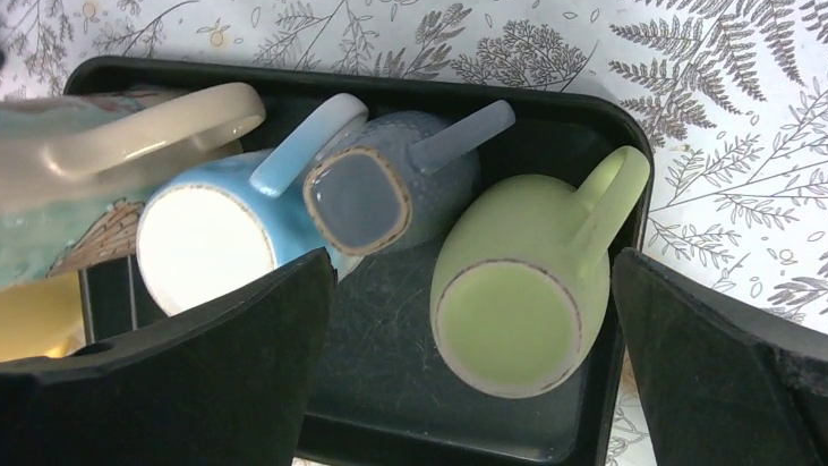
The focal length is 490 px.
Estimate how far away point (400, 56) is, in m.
0.270
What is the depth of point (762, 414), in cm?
7.1
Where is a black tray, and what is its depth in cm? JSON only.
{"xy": [394, 414], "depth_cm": 31.9}
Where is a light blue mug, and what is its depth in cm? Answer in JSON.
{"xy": [224, 228], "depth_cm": 20.9}
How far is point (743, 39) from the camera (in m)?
0.237
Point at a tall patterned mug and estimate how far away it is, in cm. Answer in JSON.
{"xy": [87, 151], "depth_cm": 20.2}
